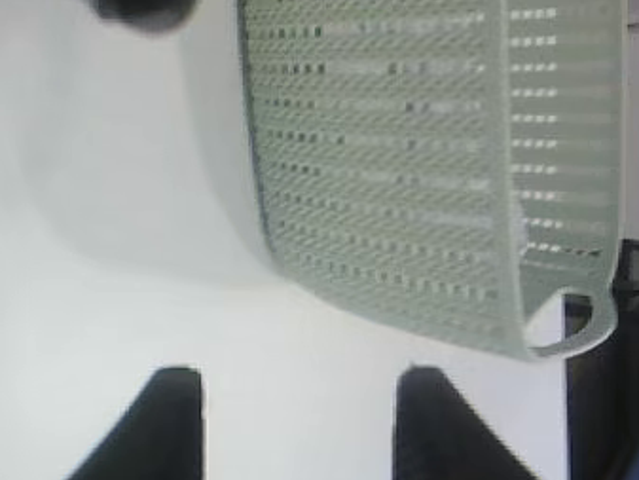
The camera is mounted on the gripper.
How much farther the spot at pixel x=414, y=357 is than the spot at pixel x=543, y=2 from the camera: 2.4 inches.
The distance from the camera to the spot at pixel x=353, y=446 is 15.6 inches.
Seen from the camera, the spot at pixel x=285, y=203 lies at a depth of 12.1 inches.
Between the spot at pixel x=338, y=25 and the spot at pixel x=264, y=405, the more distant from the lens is the spot at pixel x=264, y=405.
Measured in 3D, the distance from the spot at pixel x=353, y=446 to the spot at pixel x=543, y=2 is 7.9 inches.
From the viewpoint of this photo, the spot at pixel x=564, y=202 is 15.6 inches away.
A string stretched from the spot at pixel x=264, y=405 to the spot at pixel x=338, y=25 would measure 5.4 inches.
